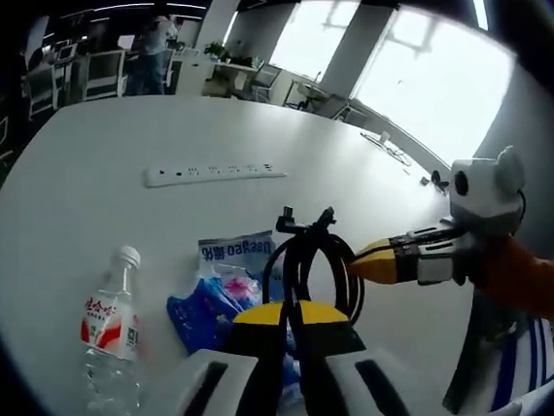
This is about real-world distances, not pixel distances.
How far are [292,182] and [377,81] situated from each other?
2.596 metres

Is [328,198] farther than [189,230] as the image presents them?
Yes

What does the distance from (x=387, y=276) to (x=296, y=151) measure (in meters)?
0.502

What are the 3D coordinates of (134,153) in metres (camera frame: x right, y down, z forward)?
(-0.300, -0.115, 0.342)

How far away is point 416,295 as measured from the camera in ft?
0.990

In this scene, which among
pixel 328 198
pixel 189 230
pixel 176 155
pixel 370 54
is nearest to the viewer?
pixel 189 230

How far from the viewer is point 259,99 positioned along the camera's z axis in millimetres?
2581

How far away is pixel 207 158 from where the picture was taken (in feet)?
1.337

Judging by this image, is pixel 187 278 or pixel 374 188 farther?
pixel 374 188

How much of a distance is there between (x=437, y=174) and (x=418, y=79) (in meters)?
1.386

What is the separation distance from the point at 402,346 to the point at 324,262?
19.3 cm

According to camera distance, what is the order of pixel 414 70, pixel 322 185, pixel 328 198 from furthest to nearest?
pixel 414 70 > pixel 322 185 > pixel 328 198

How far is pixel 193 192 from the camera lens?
1.056 ft

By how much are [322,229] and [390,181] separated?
0.715m

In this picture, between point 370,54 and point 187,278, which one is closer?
point 187,278

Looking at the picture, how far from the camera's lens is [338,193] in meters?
0.482

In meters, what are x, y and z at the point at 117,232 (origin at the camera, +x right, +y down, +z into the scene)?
(-0.218, 0.032, 0.214)

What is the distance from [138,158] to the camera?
0.334 meters

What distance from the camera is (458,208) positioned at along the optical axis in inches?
5.50

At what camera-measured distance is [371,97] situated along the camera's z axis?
2.197 m

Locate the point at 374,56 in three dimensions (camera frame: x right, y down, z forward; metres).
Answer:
(1.262, -2.053, 1.959)

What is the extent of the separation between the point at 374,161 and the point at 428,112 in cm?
170.6

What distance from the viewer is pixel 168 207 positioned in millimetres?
280
